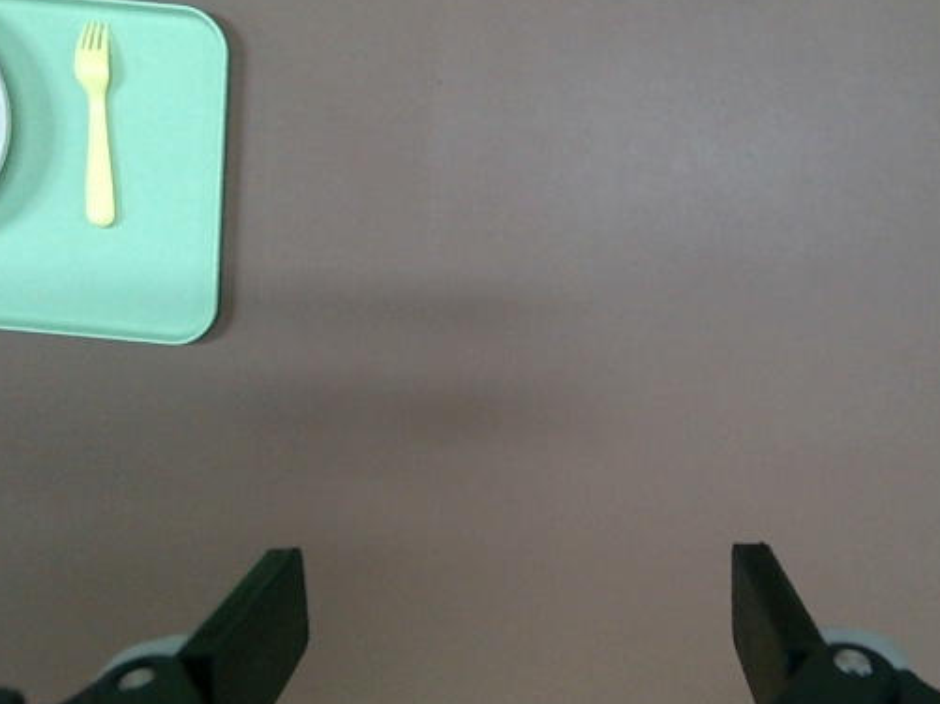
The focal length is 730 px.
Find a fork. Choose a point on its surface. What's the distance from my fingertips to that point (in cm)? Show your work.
Where the fingertips would meet: at (519, 556), depth: about 16.4 cm
Fork: at (96, 121), depth: about 56.9 cm
Ahead = object depth - fingertip depth = 56.9 - 16.4 = 40.5 cm
Right of the fingertips: about -36.2 cm
Down from the fingertips: about -19.5 cm
Distance = sqrt(ahead^2 + right^2 + down^2) = sqrt(40.5^2 + (-36.2)^2 + (-19.5)^2) = 57.7 cm
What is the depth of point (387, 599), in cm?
61.8
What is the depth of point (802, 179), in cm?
57.9
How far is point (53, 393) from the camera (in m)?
0.599
